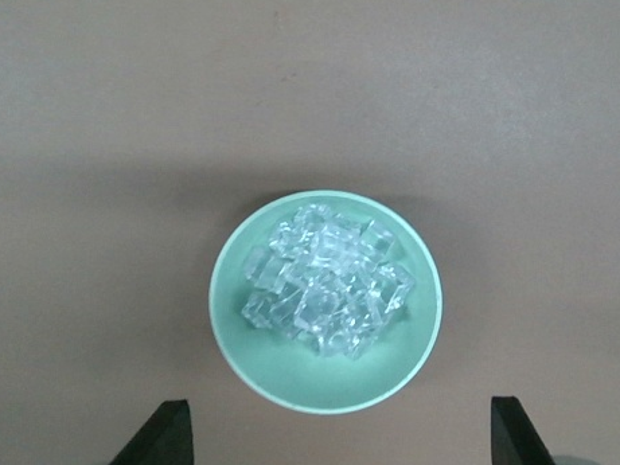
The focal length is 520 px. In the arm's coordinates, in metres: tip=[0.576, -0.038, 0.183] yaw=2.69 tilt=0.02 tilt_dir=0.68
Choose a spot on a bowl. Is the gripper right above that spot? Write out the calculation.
Bowl: pixel (281, 368)
Where the gripper would land: (358, 277)
Error right in the image ≈ -0.049 m
Error up in the image ≈ -0.054 m
Image right, in the arm's axes = (cos(yaw), sin(yaw)) = (cos(2.69), sin(2.69)) = (-0.900, 0.436)
Image up, in the arm's axes = (-sin(yaw), cos(yaw)) = (-0.436, -0.900)
Move = error right × image right + error up × image up = -0.049 × (-0.900, 0.436) + (-0.054) × (-0.436, -0.900) = (0.068, 0.027) m
Goal = tip + move = (0.576, -0.038) + (0.068, 0.027) = (0.644, -0.011) m
Distance to move = √(0.068² + 0.027²) = 0.073 m
Lined up (within 0.02 m)? 0.073 ≥ 0.02, so no
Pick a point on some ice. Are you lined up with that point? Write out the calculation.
Ice: pixel (328, 290)
Where the gripper would land: (358, 277)
Error right in the image ≈ -0.019 m
Error up in the image ≈ -0.008 m
Image right, in the arm's axes = (cos(yaw), sin(yaw)) = (cos(2.69), sin(2.69)) = (-0.900, 0.436)
Image up, in the arm's axes = (-sin(yaw), cos(yaw)) = (-0.436, -0.900)
Move = error right × image right + error up × image up = -0.019 × (-0.900, 0.436) + (-0.008) × (-0.436, -0.900) = (0.021, -0.001) m
Goal = tip + move = (0.576, -0.038) + (0.021, -0.001) = (0.597, -0.039) m
Distance to move = √(0.021² + (-0.001)²) = 0.021 m
Lined up (within 0.02 m)? 0.021 ≥ 0.02, so no
